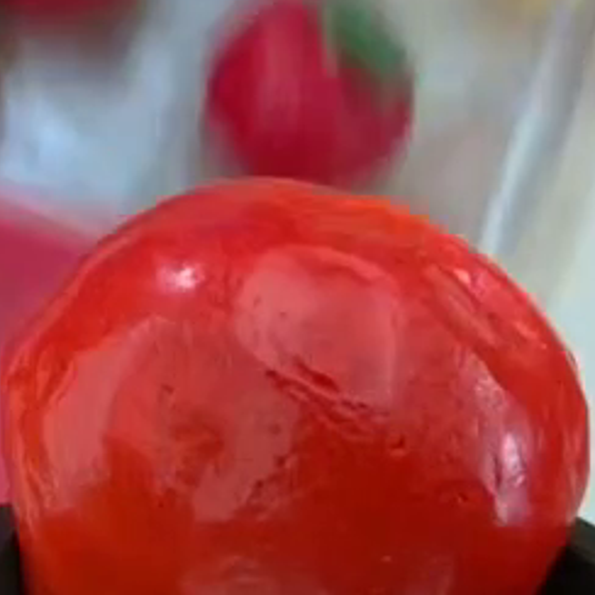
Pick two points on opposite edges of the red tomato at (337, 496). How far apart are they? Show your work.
Real size ≈ 6.3 cm
Opposite edges: (13, 496), (581, 496)
Apparent size = 581 − 13 = 568 px
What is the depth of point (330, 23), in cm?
22.7
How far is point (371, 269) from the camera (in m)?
0.078
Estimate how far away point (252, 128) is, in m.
0.235
